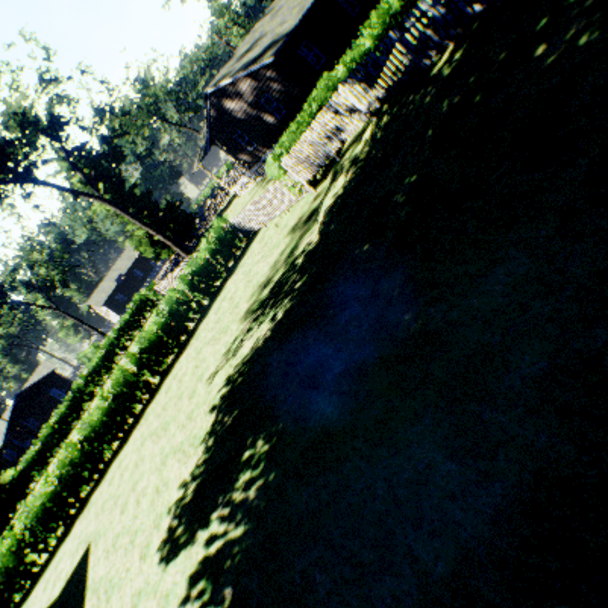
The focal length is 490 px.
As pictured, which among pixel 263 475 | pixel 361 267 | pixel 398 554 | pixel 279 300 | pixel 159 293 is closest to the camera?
pixel 398 554

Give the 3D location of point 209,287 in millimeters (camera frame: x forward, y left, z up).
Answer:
(24059, 4739, 824)

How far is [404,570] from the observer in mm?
5148

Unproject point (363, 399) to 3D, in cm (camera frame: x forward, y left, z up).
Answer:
(770, -91, -150)

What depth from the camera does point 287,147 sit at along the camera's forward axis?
62.6 ft

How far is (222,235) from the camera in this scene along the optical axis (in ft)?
80.3

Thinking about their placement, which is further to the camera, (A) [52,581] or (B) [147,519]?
(A) [52,581]

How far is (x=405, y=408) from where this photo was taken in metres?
6.74

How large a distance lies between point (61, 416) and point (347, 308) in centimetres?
4058

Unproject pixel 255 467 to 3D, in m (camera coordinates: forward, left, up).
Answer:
(9.25, 0.94, -3.14)

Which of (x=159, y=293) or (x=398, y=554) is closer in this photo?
(x=398, y=554)

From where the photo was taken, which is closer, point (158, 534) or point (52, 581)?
point (158, 534)

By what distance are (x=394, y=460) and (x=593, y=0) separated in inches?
285

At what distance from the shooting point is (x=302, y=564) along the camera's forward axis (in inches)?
255

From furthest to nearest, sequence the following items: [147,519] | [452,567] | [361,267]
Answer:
[147,519], [361,267], [452,567]

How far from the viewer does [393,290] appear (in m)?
8.68

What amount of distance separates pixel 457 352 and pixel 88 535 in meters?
15.3

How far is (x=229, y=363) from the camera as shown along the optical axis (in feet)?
48.6

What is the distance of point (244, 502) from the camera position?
876 cm

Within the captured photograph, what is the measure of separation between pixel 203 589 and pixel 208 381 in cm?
793

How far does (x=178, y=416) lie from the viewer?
52.5ft

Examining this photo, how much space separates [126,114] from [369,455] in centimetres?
7189

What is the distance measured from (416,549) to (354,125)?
12786mm
